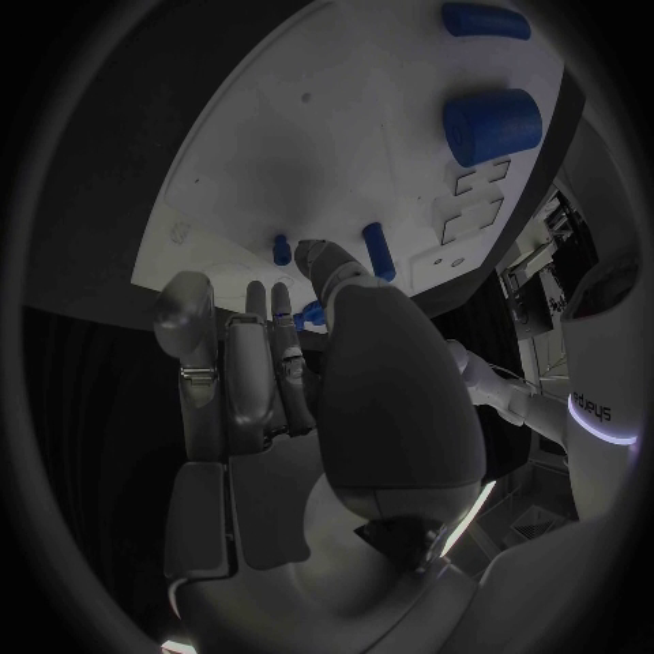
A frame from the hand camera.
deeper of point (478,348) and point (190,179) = Point (478,348)
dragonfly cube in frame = Nope
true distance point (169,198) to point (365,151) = 4 inches
